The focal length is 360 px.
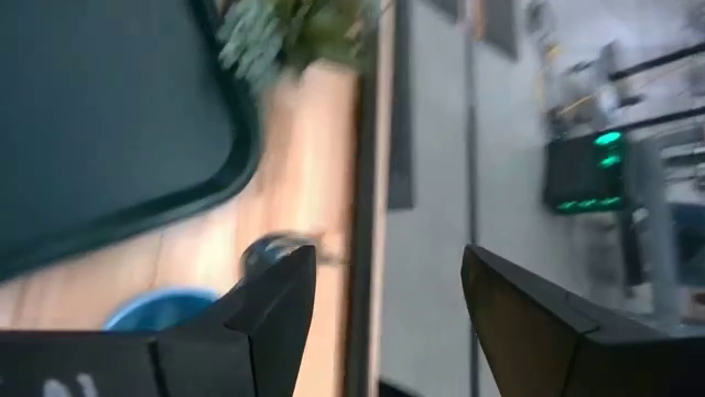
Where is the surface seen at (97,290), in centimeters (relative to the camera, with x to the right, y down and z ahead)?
(-17.9, 6.3, 24.8)

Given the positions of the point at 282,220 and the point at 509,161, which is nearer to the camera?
the point at 282,220

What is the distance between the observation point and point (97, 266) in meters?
0.250

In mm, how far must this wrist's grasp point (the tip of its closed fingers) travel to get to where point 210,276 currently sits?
233

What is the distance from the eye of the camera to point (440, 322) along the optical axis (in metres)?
1.540

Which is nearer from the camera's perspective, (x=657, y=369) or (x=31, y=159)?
(x=657, y=369)

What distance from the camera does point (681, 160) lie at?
2.229 metres

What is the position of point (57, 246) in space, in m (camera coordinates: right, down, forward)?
(-0.197, 0.031, 0.236)

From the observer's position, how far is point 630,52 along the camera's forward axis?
3211 mm

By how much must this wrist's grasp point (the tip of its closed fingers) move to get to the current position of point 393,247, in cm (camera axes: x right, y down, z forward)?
(14.9, 16.7, 129.5)

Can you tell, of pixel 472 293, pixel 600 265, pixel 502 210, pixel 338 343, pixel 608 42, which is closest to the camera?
pixel 472 293

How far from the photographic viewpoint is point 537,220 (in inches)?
85.51

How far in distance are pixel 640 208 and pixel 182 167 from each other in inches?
102.82

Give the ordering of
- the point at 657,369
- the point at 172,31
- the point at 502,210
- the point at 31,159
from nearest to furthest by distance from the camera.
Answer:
1. the point at 657,369
2. the point at 31,159
3. the point at 172,31
4. the point at 502,210

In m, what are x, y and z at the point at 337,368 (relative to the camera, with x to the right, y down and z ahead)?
(-0.016, 0.171, 0.360)

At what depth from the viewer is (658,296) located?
197.9cm

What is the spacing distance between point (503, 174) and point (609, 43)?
230.0 cm

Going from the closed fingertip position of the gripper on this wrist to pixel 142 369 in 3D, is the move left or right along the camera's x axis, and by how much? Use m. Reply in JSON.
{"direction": "left", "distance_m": 0.031}

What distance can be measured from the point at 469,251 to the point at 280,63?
234 millimetres

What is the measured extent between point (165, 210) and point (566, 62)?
3205 mm

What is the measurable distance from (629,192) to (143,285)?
2.435 m

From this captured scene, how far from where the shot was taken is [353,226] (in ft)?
1.312

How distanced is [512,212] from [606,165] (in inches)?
25.56

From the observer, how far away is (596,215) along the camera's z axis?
258.5 cm

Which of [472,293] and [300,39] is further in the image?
[300,39]

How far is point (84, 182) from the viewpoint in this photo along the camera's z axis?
25.0cm

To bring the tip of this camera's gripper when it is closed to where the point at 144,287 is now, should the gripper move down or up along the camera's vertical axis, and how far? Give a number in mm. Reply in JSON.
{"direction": "down", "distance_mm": 47}
